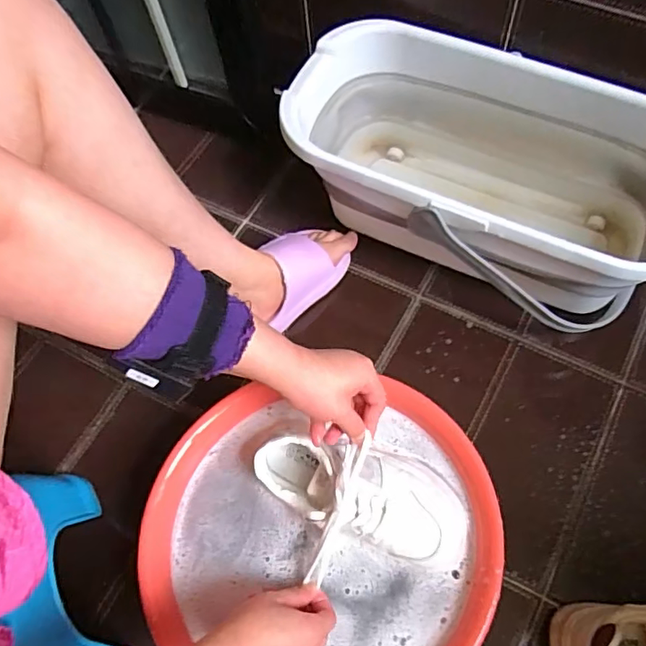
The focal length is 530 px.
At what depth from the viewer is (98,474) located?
0.708 m

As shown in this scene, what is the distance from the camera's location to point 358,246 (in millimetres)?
825

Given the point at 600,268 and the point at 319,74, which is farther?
the point at 319,74

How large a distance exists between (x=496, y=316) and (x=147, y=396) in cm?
50.1

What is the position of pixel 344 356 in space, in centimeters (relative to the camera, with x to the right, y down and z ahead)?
(2.0, 3.1, 47.3)

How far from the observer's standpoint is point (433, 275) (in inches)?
30.63

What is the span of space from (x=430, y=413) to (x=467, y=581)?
0.177m

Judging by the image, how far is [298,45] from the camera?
927 mm

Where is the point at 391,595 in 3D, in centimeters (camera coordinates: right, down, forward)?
(6.9, 27.8, 50.8)

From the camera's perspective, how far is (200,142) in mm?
916

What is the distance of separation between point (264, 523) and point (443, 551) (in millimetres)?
193

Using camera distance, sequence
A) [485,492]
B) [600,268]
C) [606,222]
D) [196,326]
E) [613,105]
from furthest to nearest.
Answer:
[606,222]
[613,105]
[600,268]
[485,492]
[196,326]

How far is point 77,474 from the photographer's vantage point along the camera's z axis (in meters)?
0.702

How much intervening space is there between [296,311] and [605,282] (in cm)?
39.0

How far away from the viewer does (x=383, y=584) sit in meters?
0.514

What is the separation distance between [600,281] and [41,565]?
630 millimetres

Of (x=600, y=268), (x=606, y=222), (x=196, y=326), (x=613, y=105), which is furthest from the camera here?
(x=606, y=222)

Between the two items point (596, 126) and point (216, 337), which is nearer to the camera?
point (216, 337)

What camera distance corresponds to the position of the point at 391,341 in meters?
0.742

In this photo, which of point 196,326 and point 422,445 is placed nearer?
point 196,326

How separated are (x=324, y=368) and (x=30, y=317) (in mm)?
215

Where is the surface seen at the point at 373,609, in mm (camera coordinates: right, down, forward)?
(51, 290, 503)

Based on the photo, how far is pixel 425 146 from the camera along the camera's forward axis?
823 millimetres
